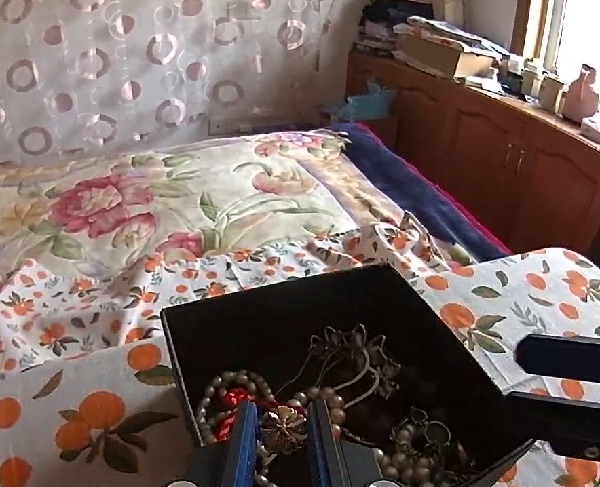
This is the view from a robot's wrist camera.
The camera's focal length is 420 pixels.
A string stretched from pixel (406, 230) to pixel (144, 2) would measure 1.54m.
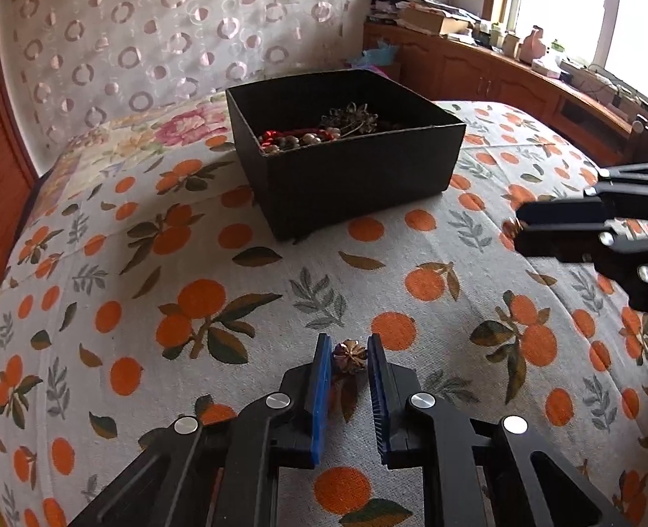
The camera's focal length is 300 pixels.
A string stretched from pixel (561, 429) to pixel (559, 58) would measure 1.79m.
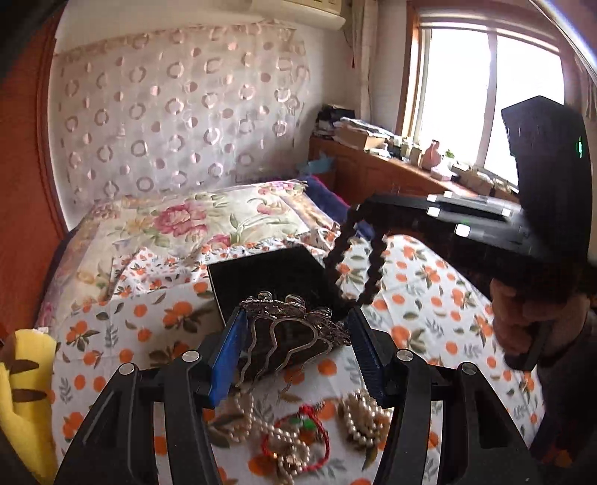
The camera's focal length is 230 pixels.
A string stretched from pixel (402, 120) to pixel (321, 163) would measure 0.84m.
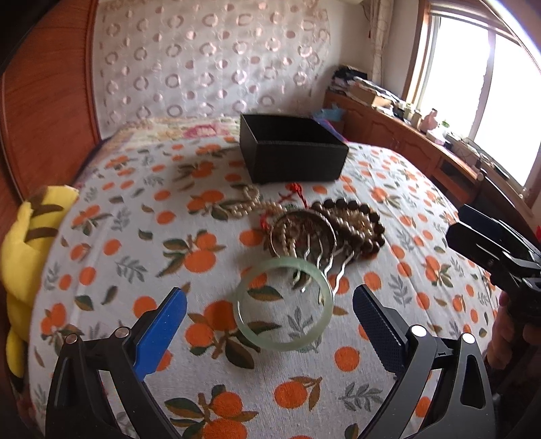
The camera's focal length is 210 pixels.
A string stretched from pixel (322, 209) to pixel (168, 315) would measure 0.17m.
